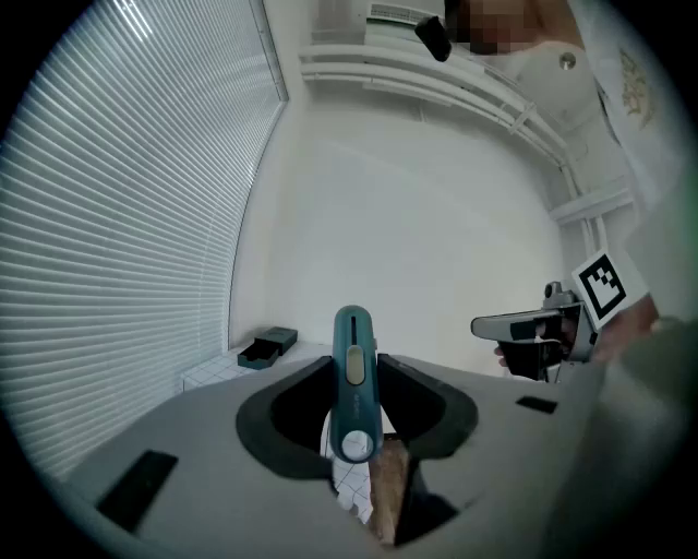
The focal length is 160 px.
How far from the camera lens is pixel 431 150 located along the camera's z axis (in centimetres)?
129.9

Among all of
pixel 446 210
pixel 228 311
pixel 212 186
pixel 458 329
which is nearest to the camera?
pixel 212 186

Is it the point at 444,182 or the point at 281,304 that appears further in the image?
the point at 444,182

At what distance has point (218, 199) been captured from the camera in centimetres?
60.5

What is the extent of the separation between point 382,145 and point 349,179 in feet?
1.822

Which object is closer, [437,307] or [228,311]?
[228,311]

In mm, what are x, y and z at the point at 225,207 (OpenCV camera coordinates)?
(-617, -351, 656)

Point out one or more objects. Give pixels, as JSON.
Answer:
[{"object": "teal utility knife", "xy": [353, 340]}]

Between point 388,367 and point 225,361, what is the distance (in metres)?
0.838

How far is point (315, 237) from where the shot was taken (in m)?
1.100

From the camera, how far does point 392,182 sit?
3.941 feet

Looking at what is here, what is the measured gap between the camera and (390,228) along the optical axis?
112.8cm

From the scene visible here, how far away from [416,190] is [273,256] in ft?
3.989

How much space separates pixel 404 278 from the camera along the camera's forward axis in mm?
1065

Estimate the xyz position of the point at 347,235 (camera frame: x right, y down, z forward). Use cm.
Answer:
(-2.5, -30.3, 110.9)

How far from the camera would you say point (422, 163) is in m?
1.259

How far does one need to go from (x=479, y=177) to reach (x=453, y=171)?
0.337 metres

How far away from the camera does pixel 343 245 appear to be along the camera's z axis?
1095mm
